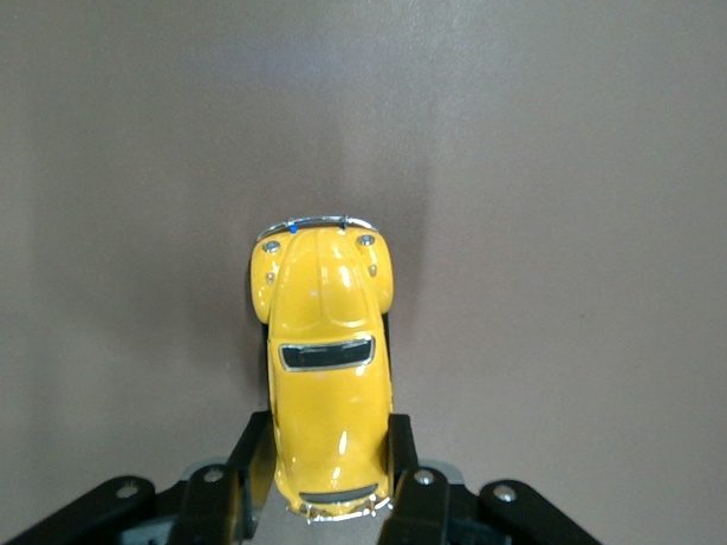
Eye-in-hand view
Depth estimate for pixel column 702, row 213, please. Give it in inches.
7.2 in
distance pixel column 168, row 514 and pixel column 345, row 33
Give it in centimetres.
15.2 cm
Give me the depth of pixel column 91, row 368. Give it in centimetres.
16.1 cm
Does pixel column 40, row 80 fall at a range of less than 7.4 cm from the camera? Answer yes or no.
no
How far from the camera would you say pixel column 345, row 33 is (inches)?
6.1 in
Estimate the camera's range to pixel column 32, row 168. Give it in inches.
5.9 in
